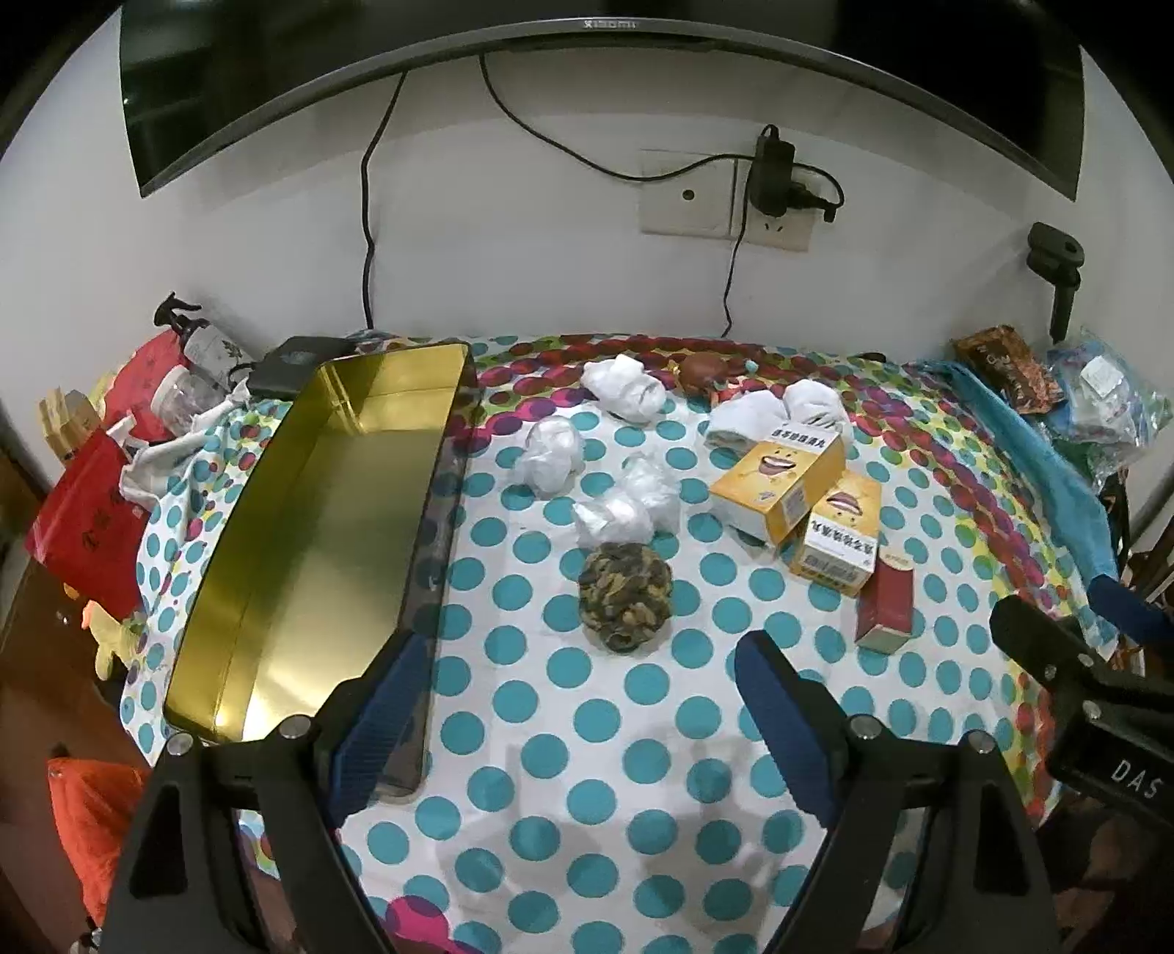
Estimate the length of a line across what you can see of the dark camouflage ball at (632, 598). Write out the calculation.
True size ≈ 4.5 cm
Endpoints: (579, 598), (671, 598)
Size in pixels = 671 - 579 = 92 px
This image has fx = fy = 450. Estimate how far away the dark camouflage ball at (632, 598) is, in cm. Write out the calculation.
Distance from the camera = focal length * true size / size in pixels = 450 * 4.5 / 92 = 22.0 cm
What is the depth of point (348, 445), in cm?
35.1
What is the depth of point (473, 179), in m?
0.331
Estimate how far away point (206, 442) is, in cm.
36.4
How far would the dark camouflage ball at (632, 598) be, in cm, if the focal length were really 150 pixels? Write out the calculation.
Distance from the camera = focal length * true size / size in pixels = 150 * 4.5 / 92 = 7.3 cm
